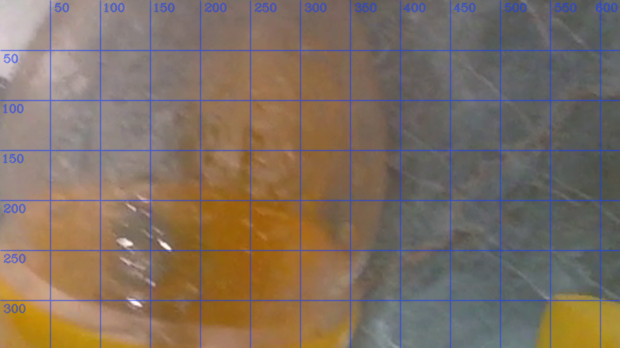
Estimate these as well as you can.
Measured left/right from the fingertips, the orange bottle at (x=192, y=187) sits 0.6 centimetres to the left.
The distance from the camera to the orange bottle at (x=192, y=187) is 8.8 centimetres.
